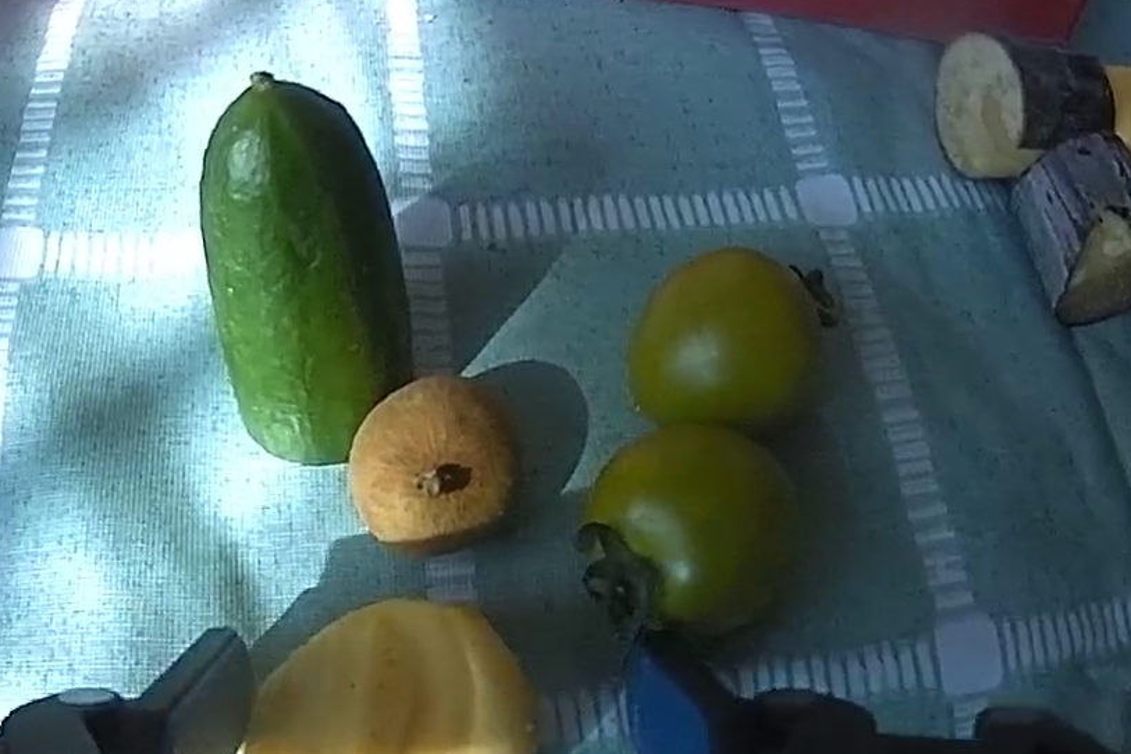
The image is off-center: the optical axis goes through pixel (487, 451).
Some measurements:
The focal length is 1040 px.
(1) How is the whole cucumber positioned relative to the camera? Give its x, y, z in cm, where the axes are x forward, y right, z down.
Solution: (15.5, -2.1, -1.8)
